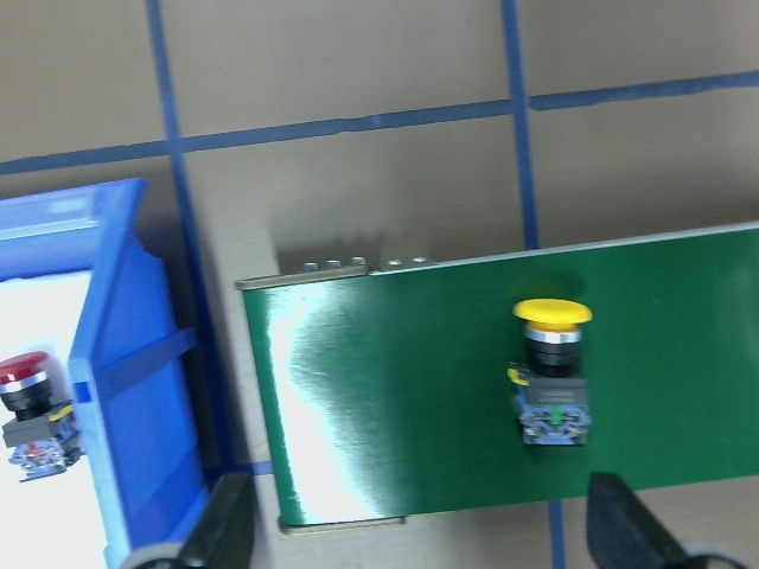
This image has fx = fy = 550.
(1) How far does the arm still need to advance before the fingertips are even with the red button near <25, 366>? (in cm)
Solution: Estimated 18.4cm.
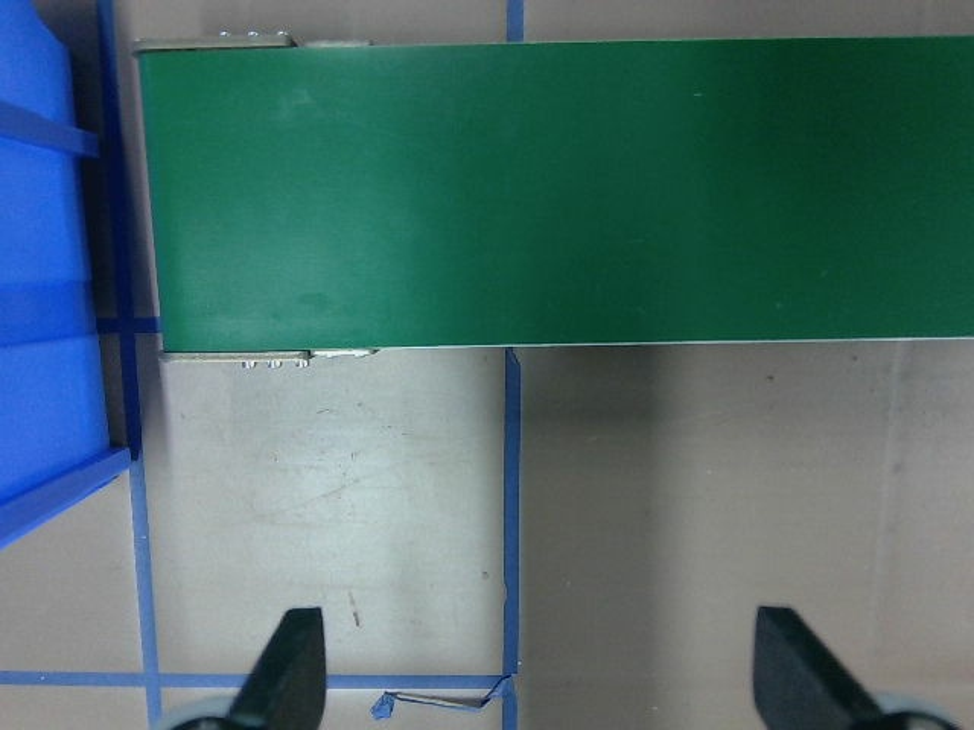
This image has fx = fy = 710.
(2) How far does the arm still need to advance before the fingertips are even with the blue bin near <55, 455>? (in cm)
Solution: Estimated 22.2cm.
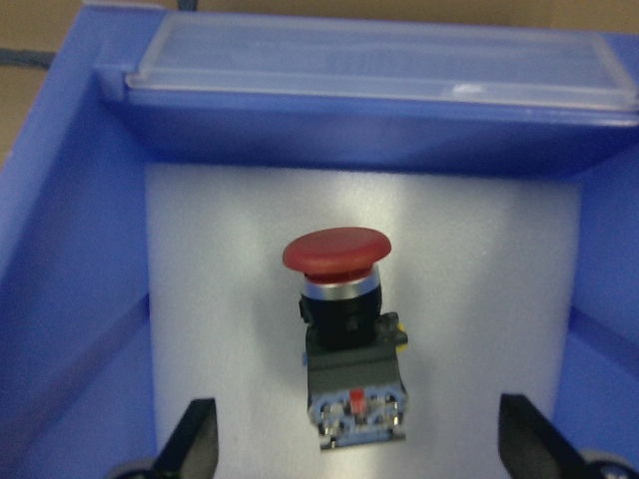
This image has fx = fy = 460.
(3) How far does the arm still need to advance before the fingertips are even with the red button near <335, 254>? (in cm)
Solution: Estimated 0.8cm.
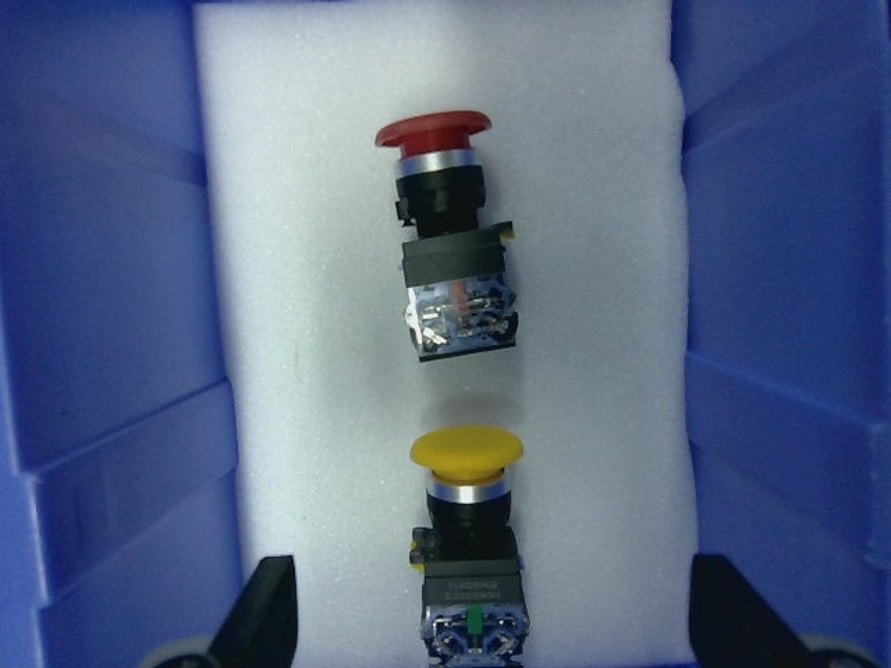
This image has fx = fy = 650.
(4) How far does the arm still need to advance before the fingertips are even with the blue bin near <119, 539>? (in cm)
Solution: Estimated 0.8cm.
